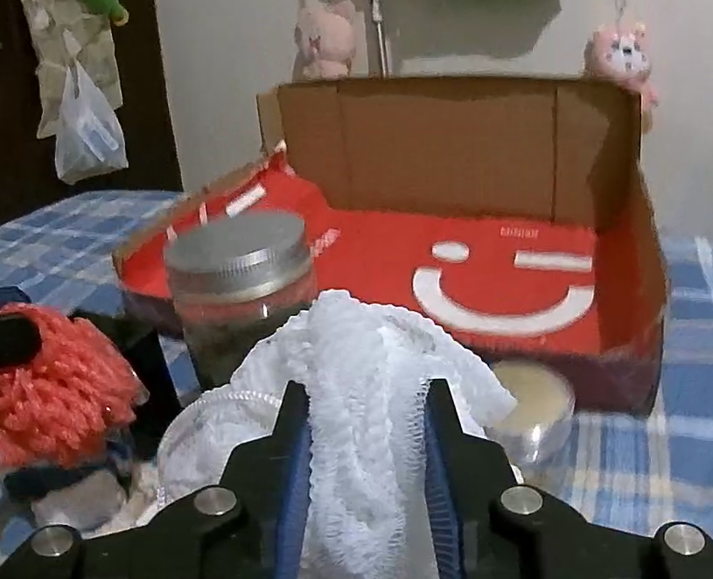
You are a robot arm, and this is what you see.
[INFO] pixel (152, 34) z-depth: 1.562 metres
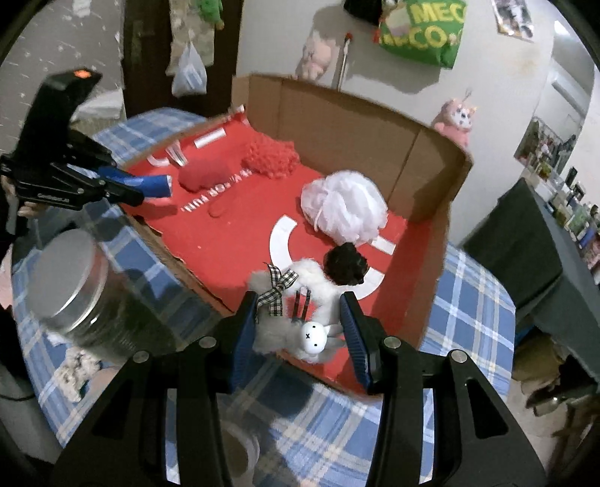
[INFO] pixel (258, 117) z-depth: 0.356 metres
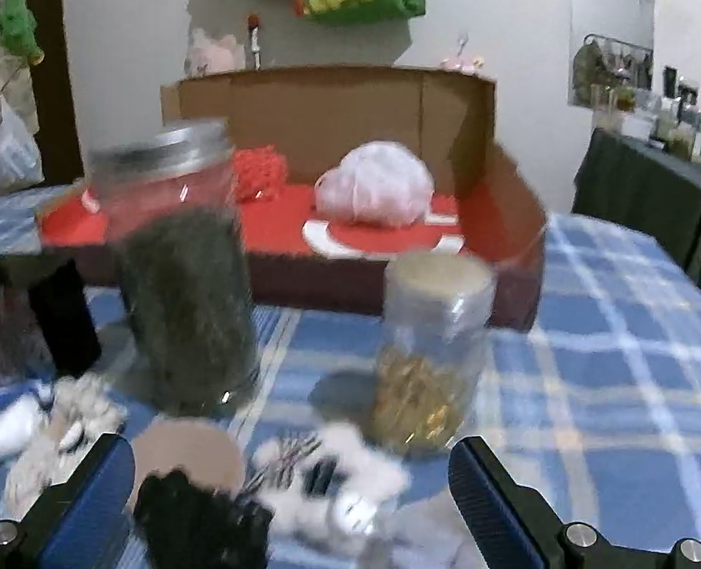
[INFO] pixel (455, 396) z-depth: 0.164 metres
